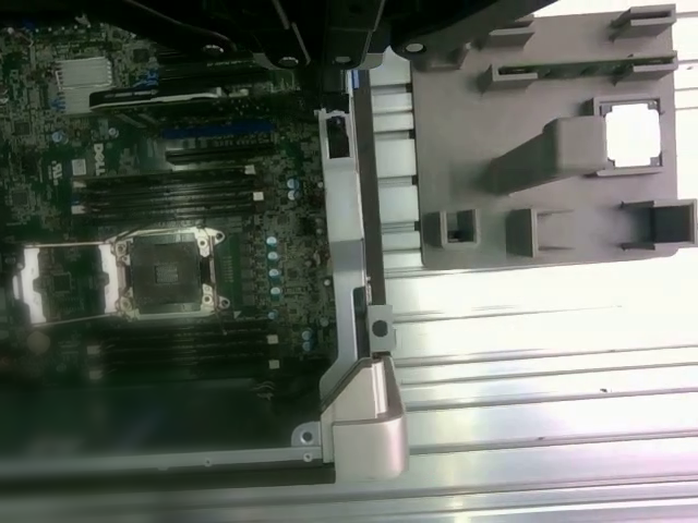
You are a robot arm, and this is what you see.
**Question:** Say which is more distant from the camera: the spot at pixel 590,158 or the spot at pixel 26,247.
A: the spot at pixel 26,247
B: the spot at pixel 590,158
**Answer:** A

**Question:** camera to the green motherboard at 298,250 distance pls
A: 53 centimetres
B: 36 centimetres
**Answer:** B

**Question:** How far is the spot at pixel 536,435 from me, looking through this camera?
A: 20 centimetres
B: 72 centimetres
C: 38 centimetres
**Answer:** C

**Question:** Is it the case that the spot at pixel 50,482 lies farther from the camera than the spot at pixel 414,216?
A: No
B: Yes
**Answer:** A

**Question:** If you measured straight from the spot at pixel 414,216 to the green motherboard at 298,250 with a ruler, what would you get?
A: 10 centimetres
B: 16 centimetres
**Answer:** A

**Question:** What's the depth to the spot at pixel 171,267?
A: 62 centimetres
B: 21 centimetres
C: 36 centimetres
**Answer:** C

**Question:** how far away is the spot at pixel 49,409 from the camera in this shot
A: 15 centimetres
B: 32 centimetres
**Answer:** B

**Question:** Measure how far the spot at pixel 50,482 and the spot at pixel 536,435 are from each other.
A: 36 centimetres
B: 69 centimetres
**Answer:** A

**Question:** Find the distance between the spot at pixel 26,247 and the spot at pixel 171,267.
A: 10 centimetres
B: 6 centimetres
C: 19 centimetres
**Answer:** A

